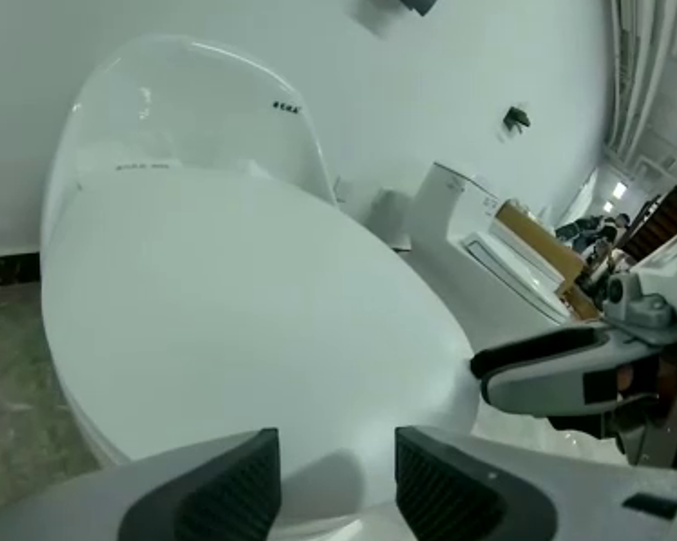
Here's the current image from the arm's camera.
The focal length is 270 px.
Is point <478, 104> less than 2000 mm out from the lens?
Yes
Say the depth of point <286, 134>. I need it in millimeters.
Approx. 454 mm
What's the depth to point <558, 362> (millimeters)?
Approx. 122 mm
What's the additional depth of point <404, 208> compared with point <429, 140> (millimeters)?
Approx. 217 mm
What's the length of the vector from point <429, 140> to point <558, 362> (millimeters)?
Approx. 1207 mm
